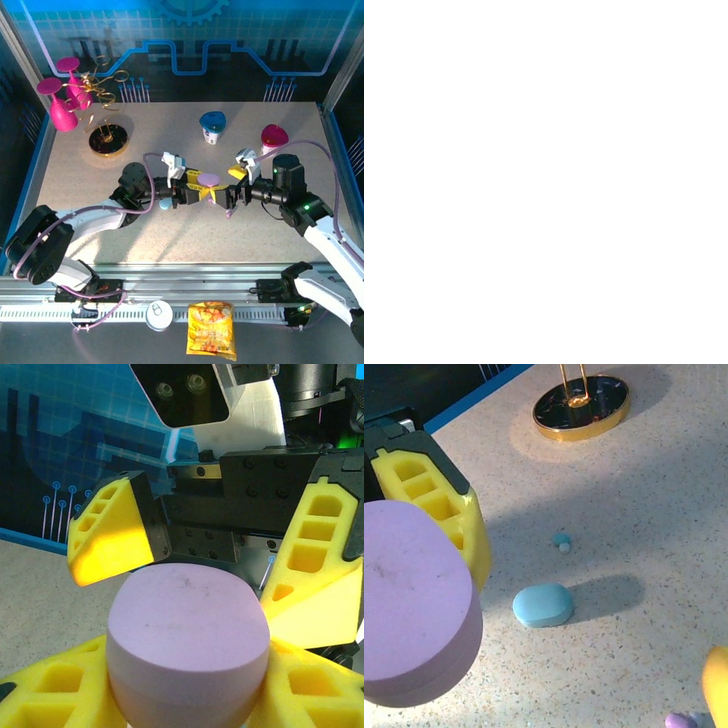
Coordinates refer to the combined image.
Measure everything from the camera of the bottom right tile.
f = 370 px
the pale blue case @ (542, 605) forward separation from the fingertips along the gripper's pointing direction	22.9 cm.
tool-frame planar TCP move to the lilac case @ (386, 593)	Left: 3.1 cm, up: 1.9 cm.
the lilac earbud @ (679, 723) distance (gripper tips)	24.8 cm.
range to the pale blue earbud @ (561, 540)	43.3 cm.
left/right shift for the pale blue case @ (542, 605)	Right: 2.9 cm.
the pale blue earbud @ (561, 540) lateral side relative to the gripper	Right.
tool tip to the lilac case @ (386, 593) along axis	0.5 cm.
